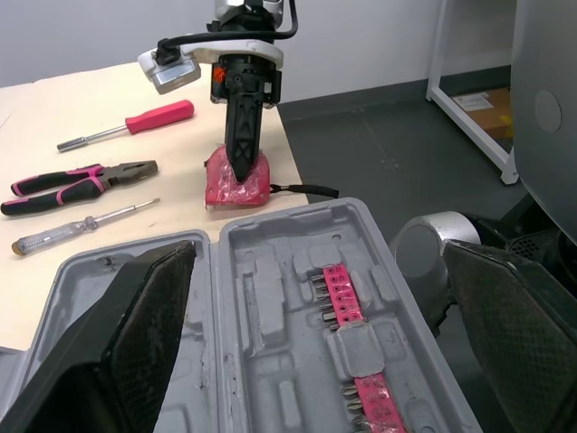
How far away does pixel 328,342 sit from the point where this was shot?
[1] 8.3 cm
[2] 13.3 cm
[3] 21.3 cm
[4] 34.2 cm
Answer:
3
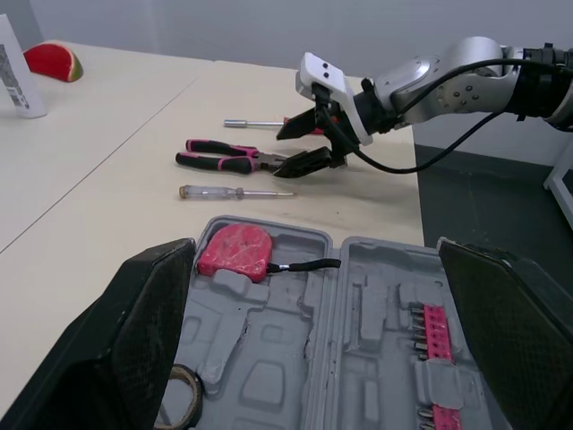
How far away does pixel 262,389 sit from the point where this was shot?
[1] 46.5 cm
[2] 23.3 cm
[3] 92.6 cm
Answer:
2
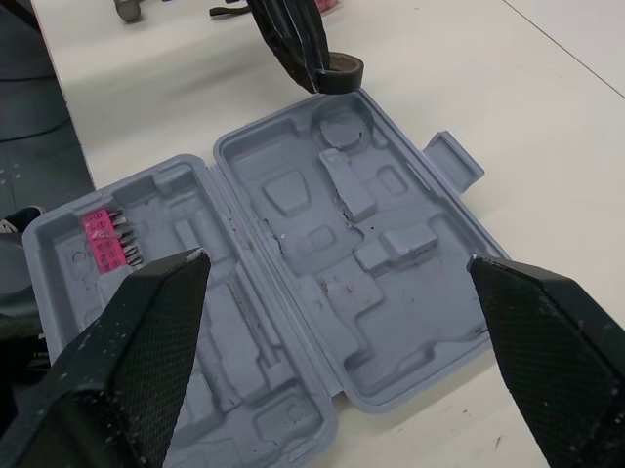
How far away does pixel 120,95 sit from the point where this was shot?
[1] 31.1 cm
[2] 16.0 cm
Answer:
1
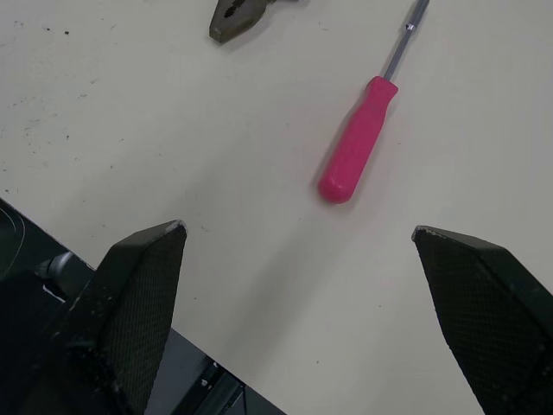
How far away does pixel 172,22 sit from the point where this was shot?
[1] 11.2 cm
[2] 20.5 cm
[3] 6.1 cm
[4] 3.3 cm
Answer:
2
